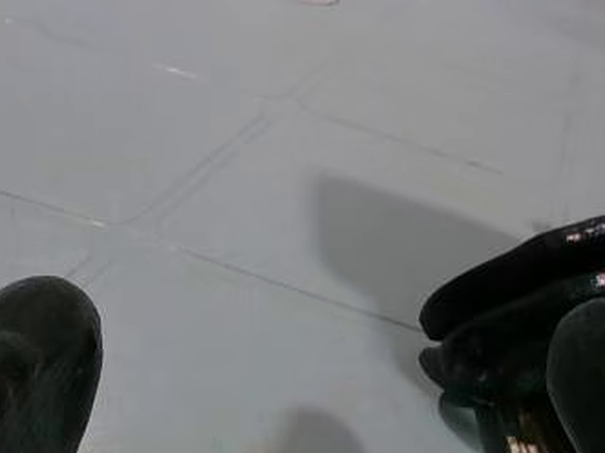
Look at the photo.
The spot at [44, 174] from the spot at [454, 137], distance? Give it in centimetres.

15.3 cm

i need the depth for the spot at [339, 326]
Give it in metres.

0.174 m

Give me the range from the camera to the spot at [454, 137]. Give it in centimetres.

28.2 cm

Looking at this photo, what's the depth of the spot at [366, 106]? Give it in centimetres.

28.7 cm

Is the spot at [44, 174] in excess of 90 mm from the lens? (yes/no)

Yes

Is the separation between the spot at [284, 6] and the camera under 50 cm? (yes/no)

Yes

